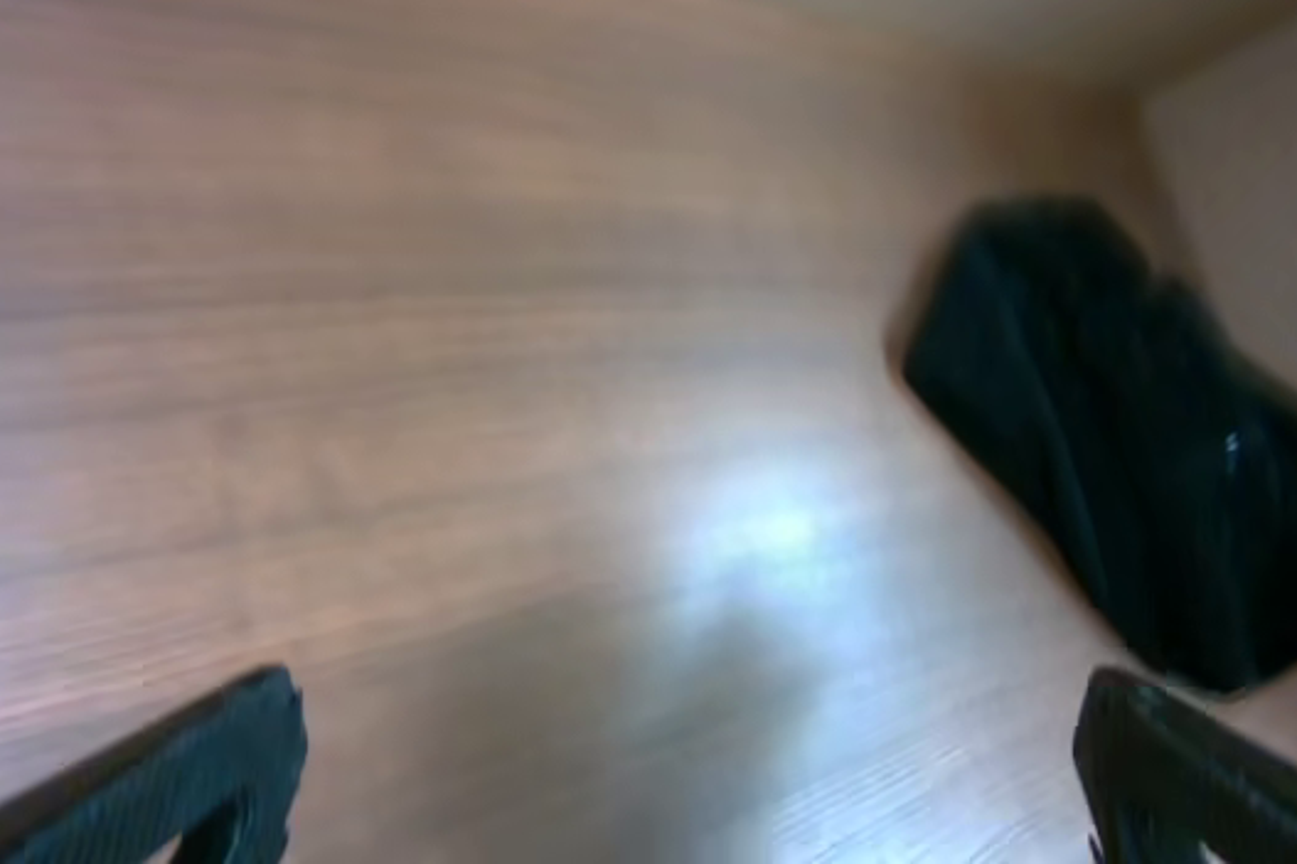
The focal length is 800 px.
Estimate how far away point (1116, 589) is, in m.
0.576
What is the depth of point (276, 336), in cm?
33.2
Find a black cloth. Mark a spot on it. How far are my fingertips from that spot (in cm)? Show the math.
Where the fingertips would meet: pixel (687, 705), depth ~ 9.5 cm
Black cloth: pixel (1189, 481), depth ~ 54.0 cm
Ahead = object depth - fingertip depth = 54.0 - 9.5 = 44.5 cm
Right of the fingertips ~ 33.8 cm
Down from the fingertips ~ 0.6 cm
Total distance = sqrt(ahead**2 + right**2 + down**2) = sqrt(44.5**2 + 33.8**2 + 0.6**2) = 55.9 cm
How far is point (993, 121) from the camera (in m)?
0.699
